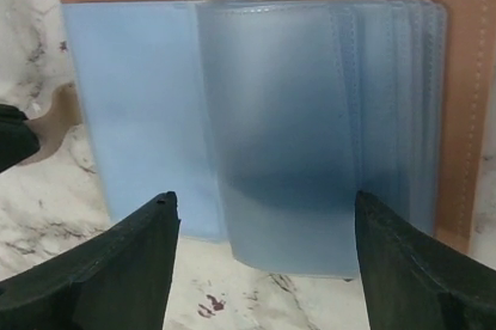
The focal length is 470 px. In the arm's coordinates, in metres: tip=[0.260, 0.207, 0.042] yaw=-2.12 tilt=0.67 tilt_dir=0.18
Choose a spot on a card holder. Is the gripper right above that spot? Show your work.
Card holder: pixel (471, 81)
Where the gripper would land: (283, 188)
Gap right in the image ≈ 0.053 m
Gap up in the image ≈ 0.040 m
Image right, in the arm's axes = (cos(yaw), sin(yaw)) = (cos(-2.12), sin(-2.12)) = (-0.522, -0.853)
Image up, in the arm's axes = (-sin(yaw), cos(yaw)) = (0.853, -0.522)
Move = gap right · image right + gap up · image up = 0.053 · (-0.522, -0.853) + 0.040 · (0.853, -0.522) = (0.006, -0.066) m
New position = tip + move = (0.260, 0.207) + (0.006, -0.066) = (0.266, 0.141) m
Distance to move = √(0.006² + (-0.066)²) = 0.066 m
Lined up (within 0.02 m)? 0.066 ≥ 0.02, so no
